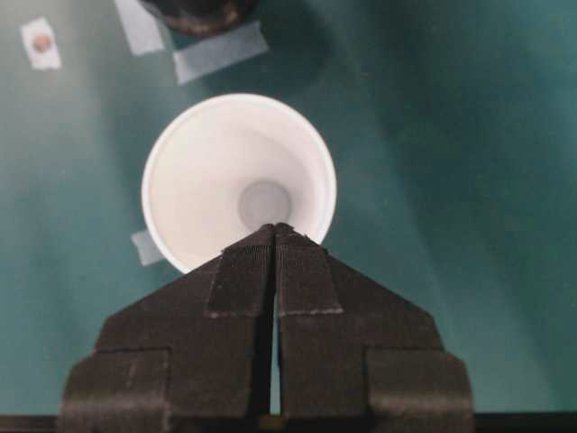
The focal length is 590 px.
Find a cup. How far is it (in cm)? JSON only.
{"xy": [239, 180], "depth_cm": 30.2}
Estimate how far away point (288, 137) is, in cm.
25.9
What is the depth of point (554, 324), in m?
0.290
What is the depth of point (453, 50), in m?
0.305
